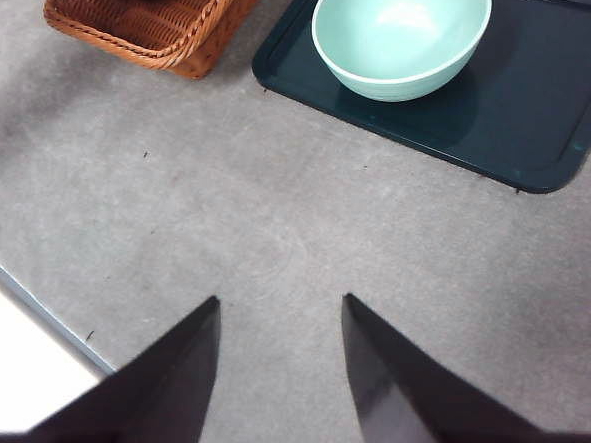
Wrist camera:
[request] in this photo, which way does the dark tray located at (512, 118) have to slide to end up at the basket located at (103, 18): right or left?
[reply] left
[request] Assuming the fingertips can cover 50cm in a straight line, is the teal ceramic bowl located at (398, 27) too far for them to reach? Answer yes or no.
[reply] No.
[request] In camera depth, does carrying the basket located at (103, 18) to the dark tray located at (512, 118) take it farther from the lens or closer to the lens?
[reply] closer
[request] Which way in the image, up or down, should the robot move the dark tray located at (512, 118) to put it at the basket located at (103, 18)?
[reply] up
